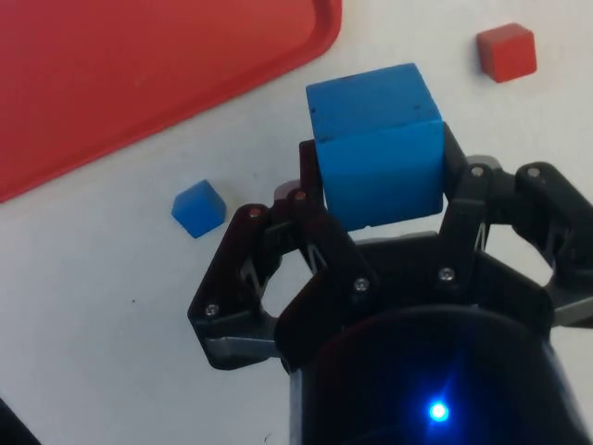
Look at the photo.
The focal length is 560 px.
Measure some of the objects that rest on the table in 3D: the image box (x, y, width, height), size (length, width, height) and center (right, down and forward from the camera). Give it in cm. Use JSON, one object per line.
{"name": "red cube", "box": [477, 23, 60, 60], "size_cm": [3.2, 3.1, 3.2], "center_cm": [14.2, -11.7, 38.9]}

